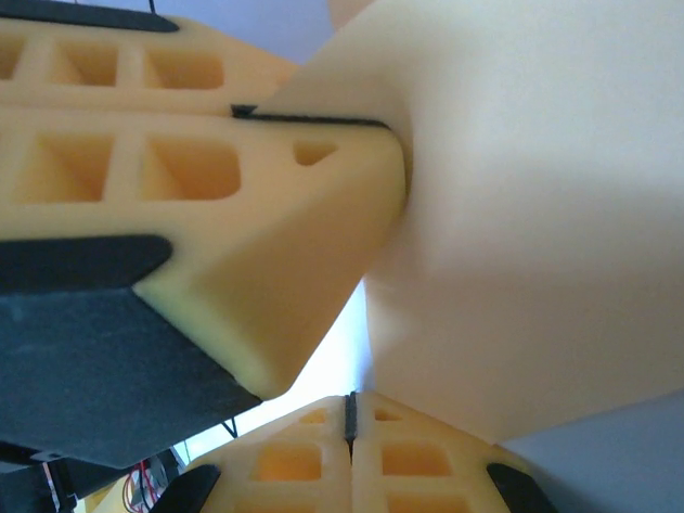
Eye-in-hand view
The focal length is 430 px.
Input: Check: the surface at (x=379, y=312) nearer than 3 cm to camera?
Output: No.
Input: Say which is nearer to the lens: the surface at (x=310, y=376) or the surface at (x=462, y=217).
Output: surface at (x=462, y=217)
Input: How much distance separates the camera from the surface at (x=646, y=443) (centimeters)? Round it.
Output: 5
Input: Tell me how far it is between the surface at (x=379, y=312) and the surface at (x=343, y=394). (in centimeters) Round it.
Output: 3
